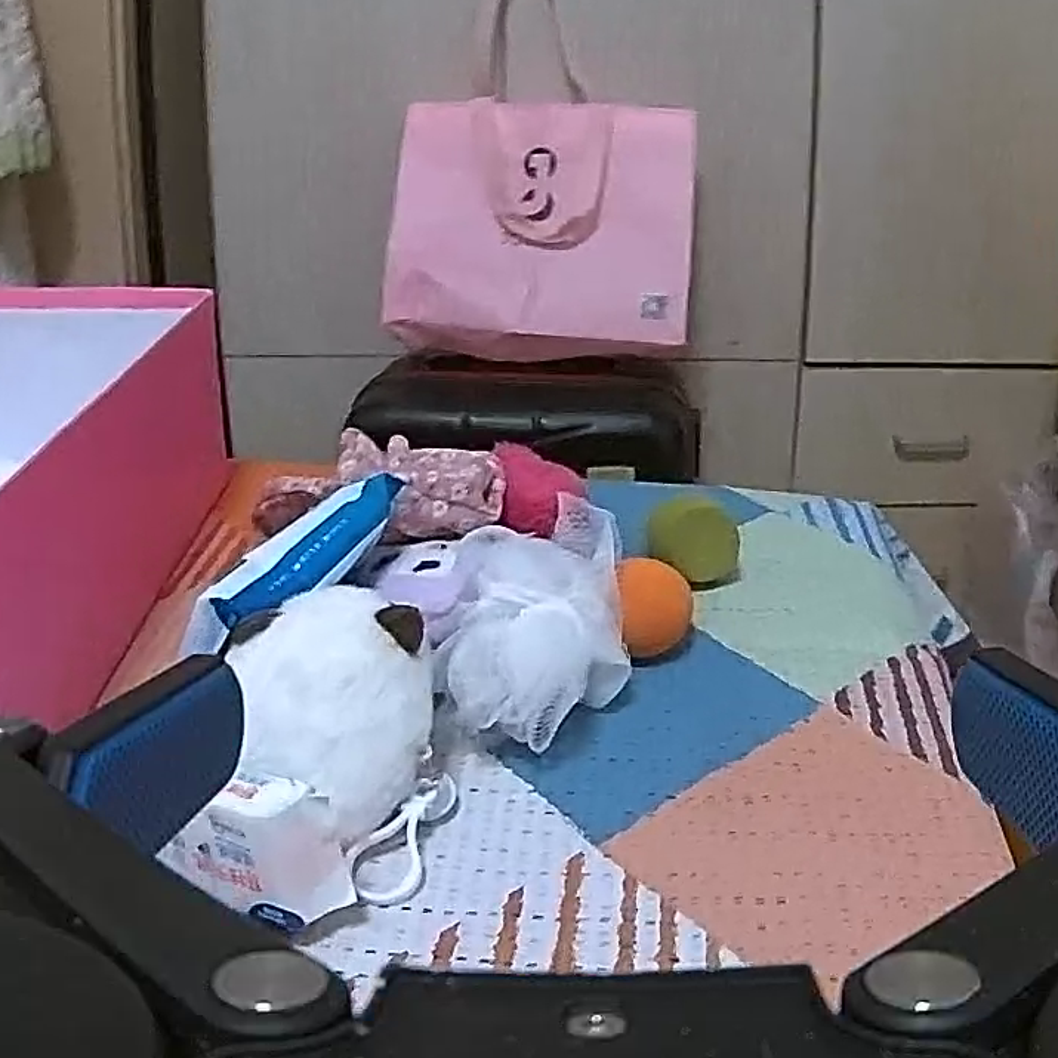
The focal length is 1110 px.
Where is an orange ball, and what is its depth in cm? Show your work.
Position in the image: (656, 600)
Edge pixels: (652, 558), (662, 656)
Span in pixels = sqrt((662 - 652)**2 + (656 - 558)**2) = 99 px
Actual span ~ 4.0 cm
Distance from the camera = focal length * actual span / span in pixels = 1110 * 4.0 / 99 = 44.8 cm
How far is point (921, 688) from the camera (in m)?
0.43
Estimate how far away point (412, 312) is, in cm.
113.4
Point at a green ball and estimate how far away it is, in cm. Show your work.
Position in the image: (705, 533)
Edge pixels: (647, 542), (739, 542)
Span in pixels = 739 - 647 = 92 px
Actual span ~ 4.2 cm
Distance from the camera = focal length * actual span / span in pixels = 1110 * 4.2 / 92 = 50.7 cm
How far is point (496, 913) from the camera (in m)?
0.31
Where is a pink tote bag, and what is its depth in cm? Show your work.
Position in the image: (540, 225)
Edge pixels: (401, 154), (695, 175)
Span in pixels = sqrt((695 - 401)**2 + (175 - 154)**2) = 295 px
Actual span ~ 31.4 cm
Distance from the camera = focal length * actual span / span in pixels = 1110 * 31.4 / 295 = 118.1 cm
